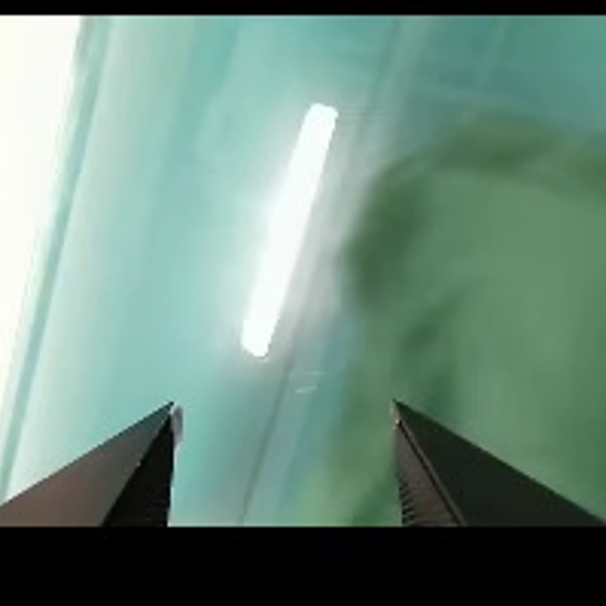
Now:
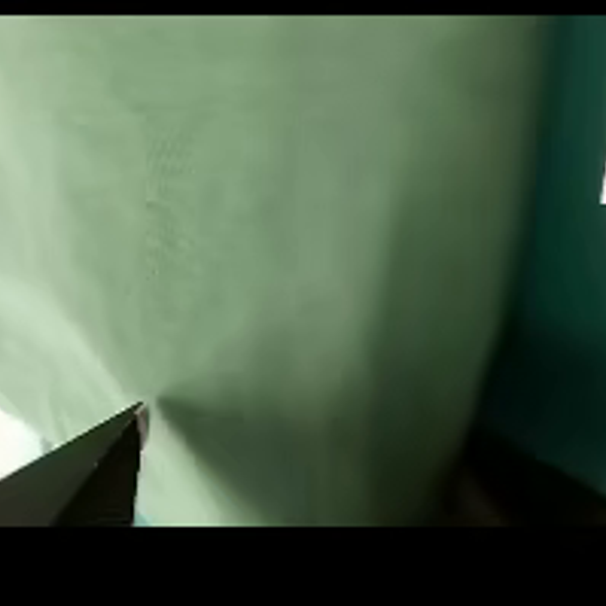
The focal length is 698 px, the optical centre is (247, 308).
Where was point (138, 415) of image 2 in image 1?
on the gripper
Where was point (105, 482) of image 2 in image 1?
on the gripper
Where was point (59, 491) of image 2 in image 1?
on the gripper
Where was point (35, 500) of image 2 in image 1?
on the gripper
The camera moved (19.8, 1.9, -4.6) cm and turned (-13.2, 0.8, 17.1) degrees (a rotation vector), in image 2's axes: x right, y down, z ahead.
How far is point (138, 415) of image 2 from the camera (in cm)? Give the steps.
Same point in image 1: it moves with the camera, so can't triangulate
Depth ≈ 16.1 cm
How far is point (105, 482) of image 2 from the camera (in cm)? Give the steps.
Same point in image 1: it moves with the camera, so can't triangulate
Depth ≈ 14.0 cm
